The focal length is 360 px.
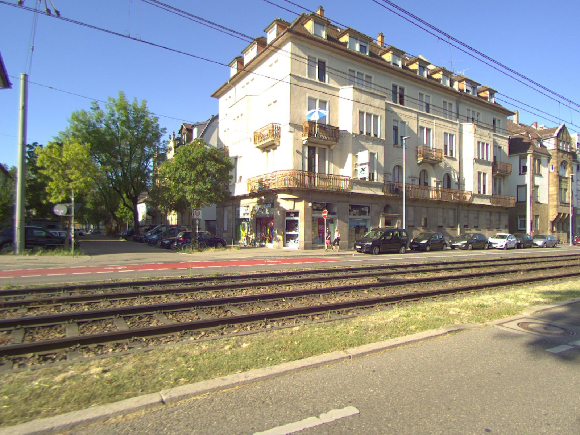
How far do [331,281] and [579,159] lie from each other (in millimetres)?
65261

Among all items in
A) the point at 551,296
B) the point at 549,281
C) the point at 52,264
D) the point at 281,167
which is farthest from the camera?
the point at 281,167

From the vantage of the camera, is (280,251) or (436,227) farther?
(436,227)

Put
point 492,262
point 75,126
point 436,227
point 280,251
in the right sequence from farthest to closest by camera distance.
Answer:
point 75,126 > point 436,227 > point 280,251 > point 492,262

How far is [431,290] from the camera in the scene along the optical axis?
8348 mm

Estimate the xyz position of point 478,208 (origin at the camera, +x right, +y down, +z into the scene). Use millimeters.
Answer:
(21426, -955, 40747)

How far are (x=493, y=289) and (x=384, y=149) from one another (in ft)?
80.3

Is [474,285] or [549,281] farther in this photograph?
[549,281]

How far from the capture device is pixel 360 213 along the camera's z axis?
101 feet

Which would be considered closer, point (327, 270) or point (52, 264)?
point (327, 270)

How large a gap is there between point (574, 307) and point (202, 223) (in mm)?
38140

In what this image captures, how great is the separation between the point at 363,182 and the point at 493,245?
1465 cm

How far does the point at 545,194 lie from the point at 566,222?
16.9ft

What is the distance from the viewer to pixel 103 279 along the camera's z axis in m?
9.49

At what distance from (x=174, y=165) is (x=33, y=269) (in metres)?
13.3

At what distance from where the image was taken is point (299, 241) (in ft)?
89.2

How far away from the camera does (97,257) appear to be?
59.9ft

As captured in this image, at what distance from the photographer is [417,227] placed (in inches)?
1373

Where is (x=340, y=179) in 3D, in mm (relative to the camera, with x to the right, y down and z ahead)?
(4055, -2918, 28755)

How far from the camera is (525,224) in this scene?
130 feet

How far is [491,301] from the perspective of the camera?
699 cm

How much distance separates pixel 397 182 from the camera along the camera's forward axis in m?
33.9

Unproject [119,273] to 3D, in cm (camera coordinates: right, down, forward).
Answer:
(-546, 174, 1137)
